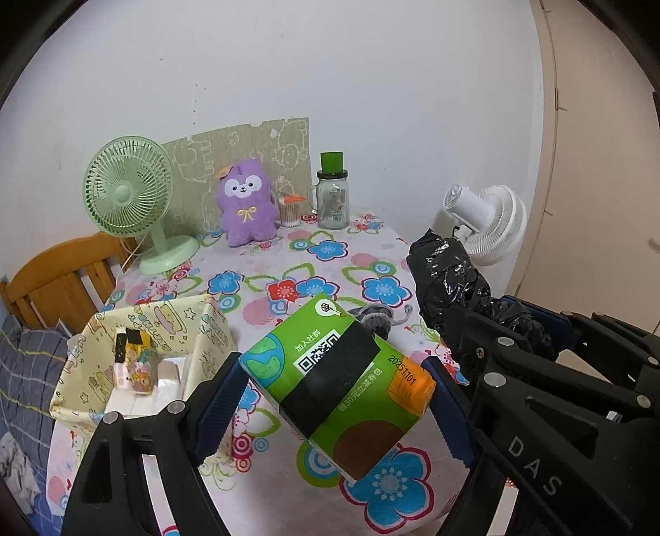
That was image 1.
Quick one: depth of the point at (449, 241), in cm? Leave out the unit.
14.5

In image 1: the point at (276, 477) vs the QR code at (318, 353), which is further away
point at (276, 477)

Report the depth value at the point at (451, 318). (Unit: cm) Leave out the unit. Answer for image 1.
12.0

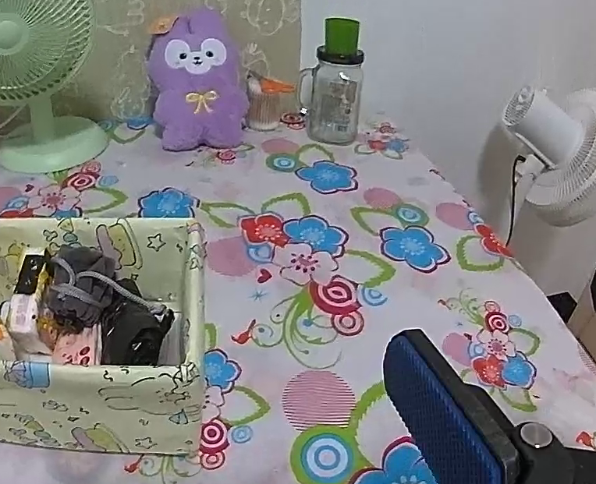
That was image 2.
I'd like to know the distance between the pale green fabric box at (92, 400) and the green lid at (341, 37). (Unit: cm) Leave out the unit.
58.0

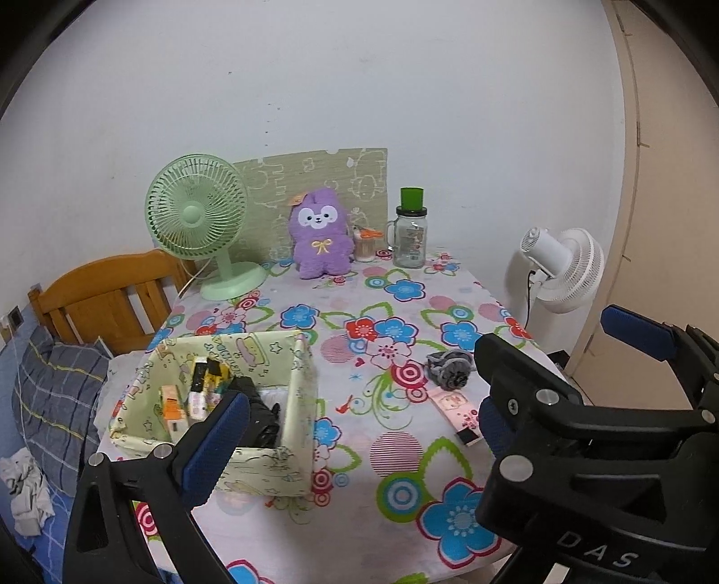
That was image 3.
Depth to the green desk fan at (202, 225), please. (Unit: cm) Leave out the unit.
43.1

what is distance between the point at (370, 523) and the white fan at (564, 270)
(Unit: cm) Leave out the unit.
81.7

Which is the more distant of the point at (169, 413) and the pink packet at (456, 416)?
pink packet at (456, 416)

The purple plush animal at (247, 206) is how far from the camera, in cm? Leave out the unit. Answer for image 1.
53.8

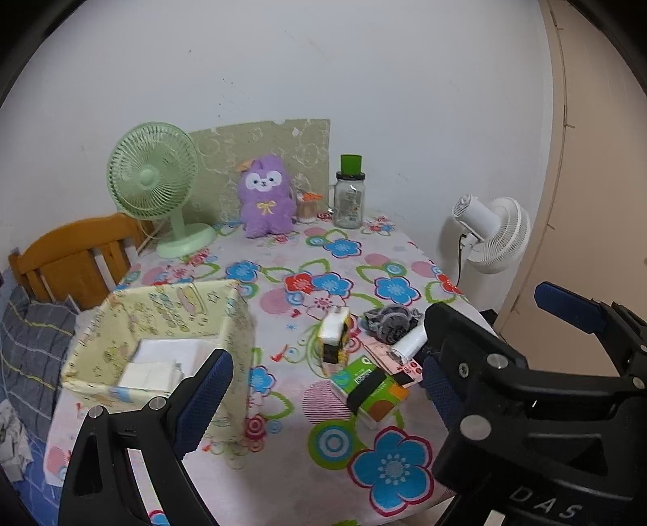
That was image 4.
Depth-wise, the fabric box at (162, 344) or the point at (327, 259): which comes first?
fabric box at (162, 344)

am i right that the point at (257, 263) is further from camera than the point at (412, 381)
Yes.

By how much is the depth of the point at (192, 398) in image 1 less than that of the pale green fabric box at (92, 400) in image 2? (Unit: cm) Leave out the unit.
17.5

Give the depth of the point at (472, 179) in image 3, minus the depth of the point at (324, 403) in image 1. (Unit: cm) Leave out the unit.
59.4

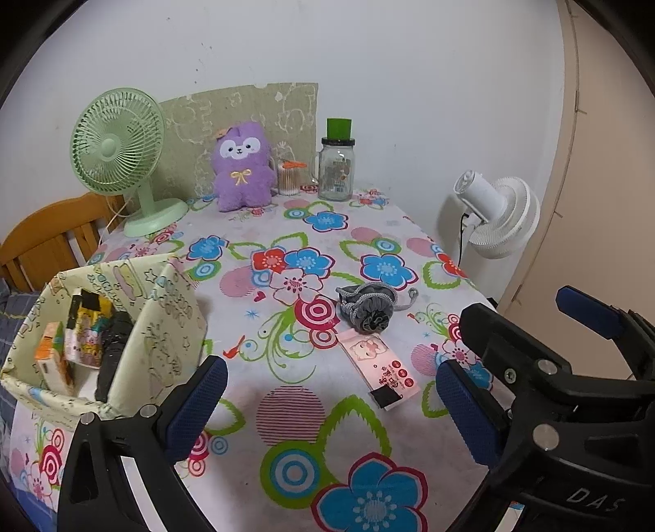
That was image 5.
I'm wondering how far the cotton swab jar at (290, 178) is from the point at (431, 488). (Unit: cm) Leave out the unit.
59.6

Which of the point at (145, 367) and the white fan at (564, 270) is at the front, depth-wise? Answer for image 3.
point at (145, 367)

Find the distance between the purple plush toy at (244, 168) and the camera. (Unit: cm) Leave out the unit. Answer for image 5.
46.3

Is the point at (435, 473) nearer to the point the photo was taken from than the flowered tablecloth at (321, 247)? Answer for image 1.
Yes.

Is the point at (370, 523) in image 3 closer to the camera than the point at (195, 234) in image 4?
Yes.

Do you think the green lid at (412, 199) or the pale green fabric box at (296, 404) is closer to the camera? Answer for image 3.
pale green fabric box

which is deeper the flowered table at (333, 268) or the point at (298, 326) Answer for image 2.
flowered table at (333, 268)

